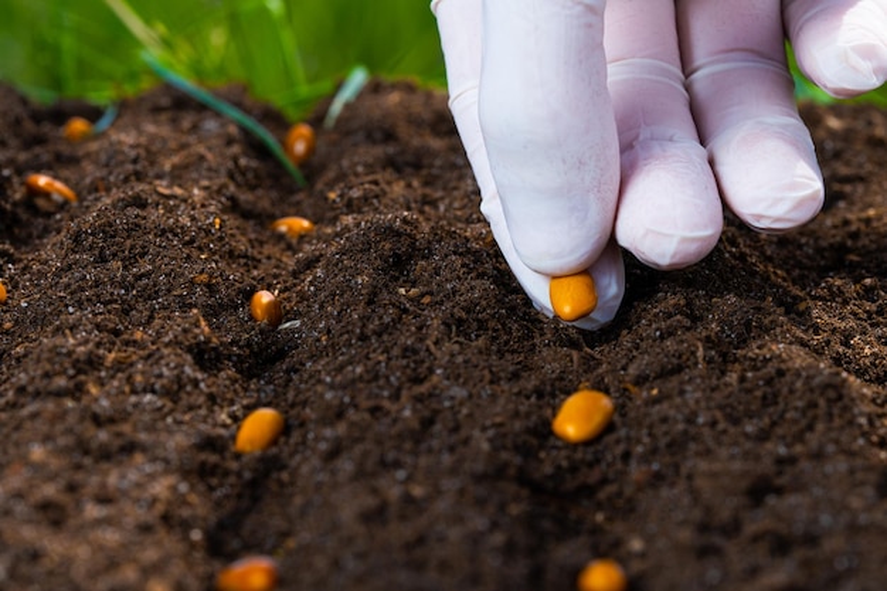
distance from the green grass blade at 226,112 to the seed on soil at 583,415 = 0.13 m
distance camera to the seed on soil at 583,415 = 0.22 m
pixel 609,312 → pixel 427,152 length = 0.08 m
pixel 449,159 z-depth = 0.30 m
viewer distance to the green grass blade at 226,112 = 0.32 m
